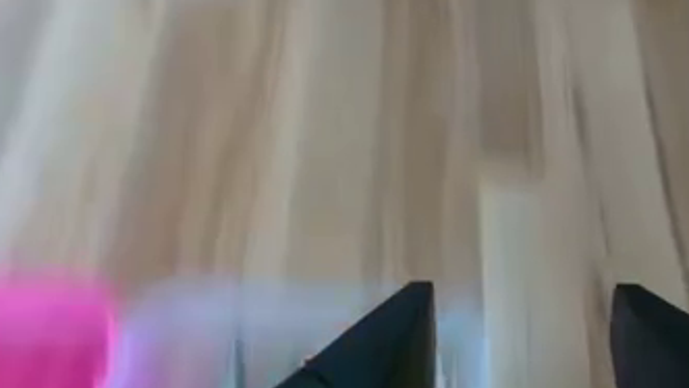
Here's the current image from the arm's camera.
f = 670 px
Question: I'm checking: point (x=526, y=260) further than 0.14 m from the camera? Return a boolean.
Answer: true

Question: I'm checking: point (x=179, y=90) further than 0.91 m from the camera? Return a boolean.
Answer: false

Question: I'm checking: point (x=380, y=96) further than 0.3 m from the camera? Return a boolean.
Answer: true

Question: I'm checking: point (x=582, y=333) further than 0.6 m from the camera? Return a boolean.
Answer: false

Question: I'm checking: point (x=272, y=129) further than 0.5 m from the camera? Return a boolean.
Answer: false

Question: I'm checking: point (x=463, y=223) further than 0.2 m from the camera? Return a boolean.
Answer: true

